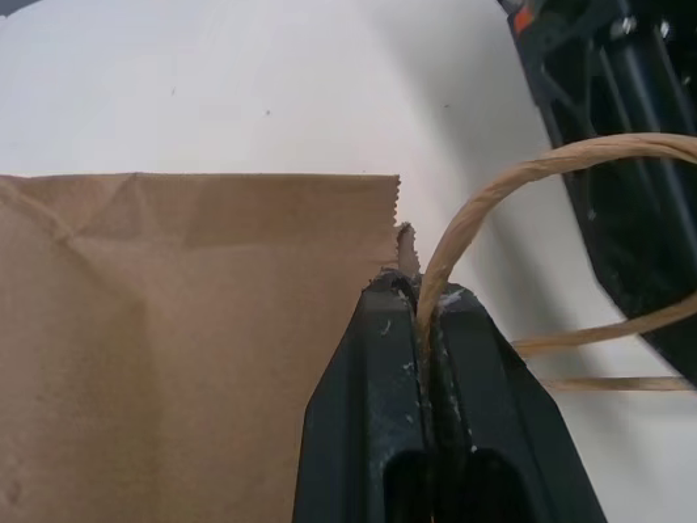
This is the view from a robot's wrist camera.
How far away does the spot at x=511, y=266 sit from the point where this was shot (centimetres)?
18.1
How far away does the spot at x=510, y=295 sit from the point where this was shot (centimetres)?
17.6
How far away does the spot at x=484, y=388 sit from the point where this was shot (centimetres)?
6.4
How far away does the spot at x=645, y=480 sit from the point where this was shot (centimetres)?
13.8
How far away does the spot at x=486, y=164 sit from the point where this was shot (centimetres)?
21.1
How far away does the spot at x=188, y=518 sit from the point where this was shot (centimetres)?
9.7
